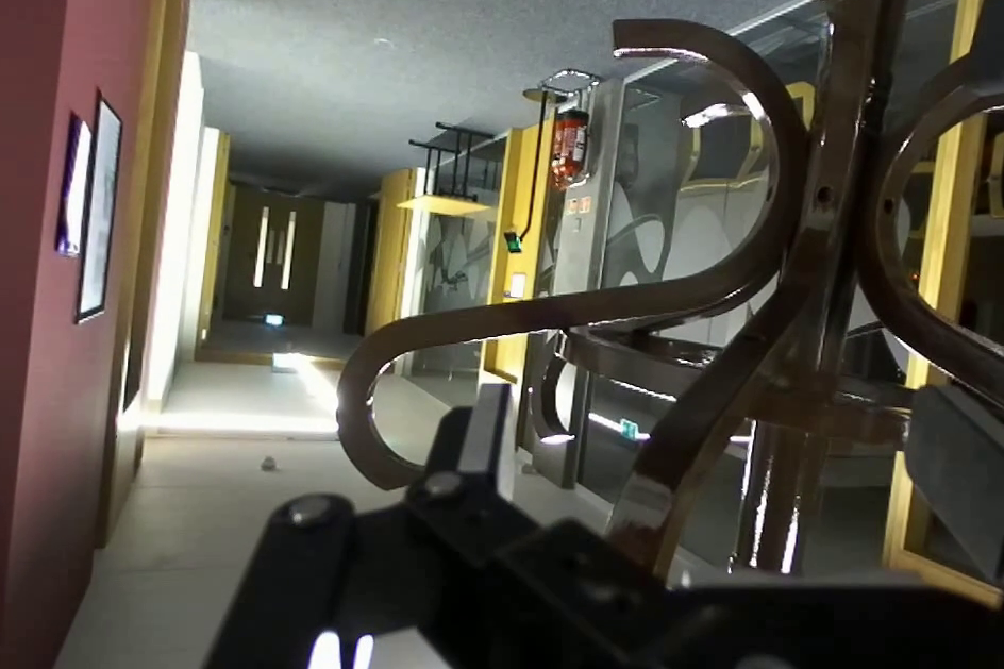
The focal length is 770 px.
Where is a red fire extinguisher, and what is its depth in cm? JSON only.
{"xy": [571, 121], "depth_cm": 581.1}
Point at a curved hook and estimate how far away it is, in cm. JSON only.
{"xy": [693, 297], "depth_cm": 43.3}
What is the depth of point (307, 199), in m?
7.869
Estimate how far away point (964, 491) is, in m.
0.142
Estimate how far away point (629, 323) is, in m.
0.434
